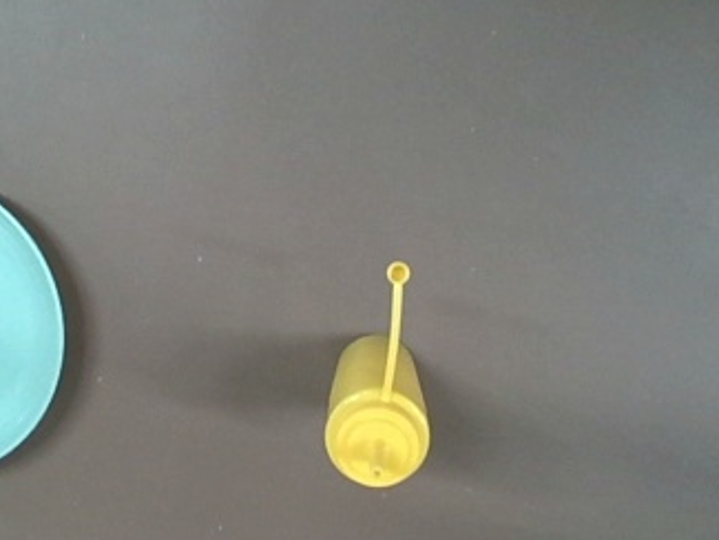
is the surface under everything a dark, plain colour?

yes, it's dark grey

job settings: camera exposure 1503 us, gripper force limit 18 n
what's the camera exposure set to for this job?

1503 us

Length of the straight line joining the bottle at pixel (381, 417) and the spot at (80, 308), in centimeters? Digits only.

24.4

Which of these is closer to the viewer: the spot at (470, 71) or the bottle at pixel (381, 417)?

bottle at pixel (381, 417)

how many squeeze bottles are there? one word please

one

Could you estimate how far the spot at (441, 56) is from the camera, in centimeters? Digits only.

51.3

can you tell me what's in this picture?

a yellow squeeze bottle stands on a dark grey surface, with part of a turquoise round dish showing at the left edge.

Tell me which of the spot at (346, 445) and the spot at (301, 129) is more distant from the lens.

spot at (301, 129)

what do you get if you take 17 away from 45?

28

